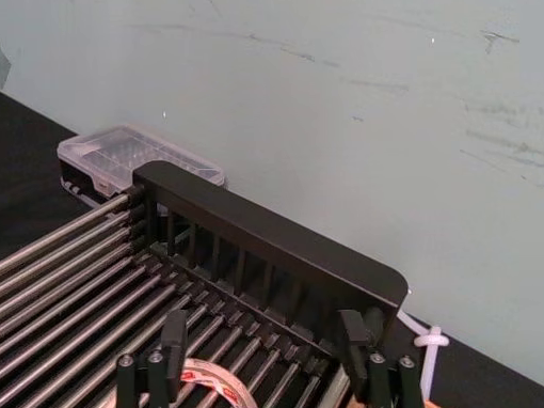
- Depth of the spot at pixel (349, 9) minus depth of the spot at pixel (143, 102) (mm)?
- Around -162 millimetres.
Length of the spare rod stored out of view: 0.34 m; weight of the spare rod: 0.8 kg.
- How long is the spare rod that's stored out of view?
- 0.34 m
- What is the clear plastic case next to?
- The clear plastic case is next to the black rack with metal rods.
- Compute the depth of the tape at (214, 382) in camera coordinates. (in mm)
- Around 262 millimetres.
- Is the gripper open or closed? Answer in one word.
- Open
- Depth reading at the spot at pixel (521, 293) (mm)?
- Around 311 millimetres.
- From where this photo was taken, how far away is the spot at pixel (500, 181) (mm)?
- Around 287 millimetres.
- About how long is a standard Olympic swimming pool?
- A standard Olympic swimming pool is 50 metres long.
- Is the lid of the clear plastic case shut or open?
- Shut
